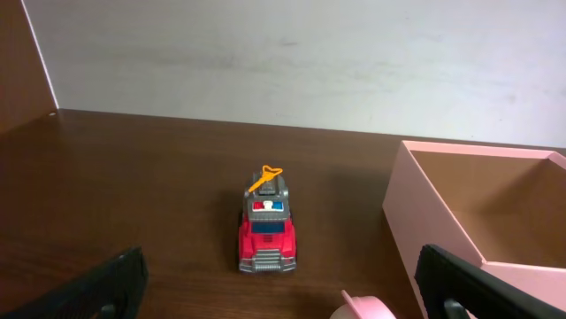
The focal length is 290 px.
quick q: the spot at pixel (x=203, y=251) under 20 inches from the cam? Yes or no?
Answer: yes
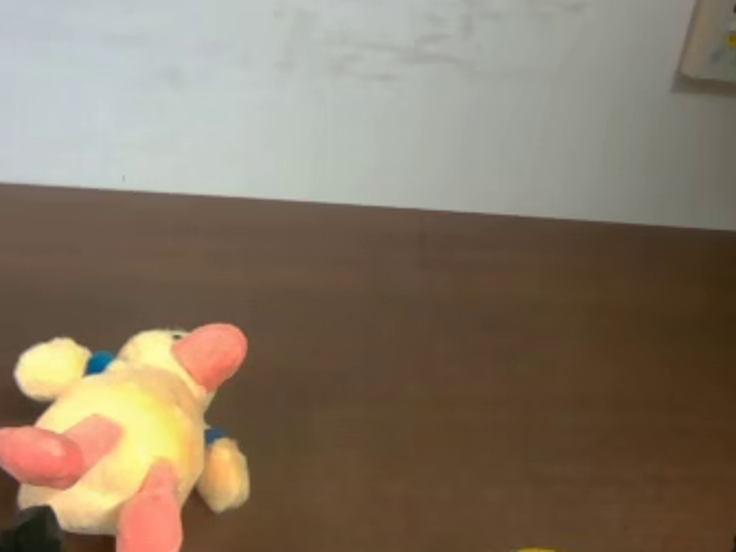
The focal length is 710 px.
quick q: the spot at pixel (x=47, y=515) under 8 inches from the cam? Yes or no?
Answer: yes
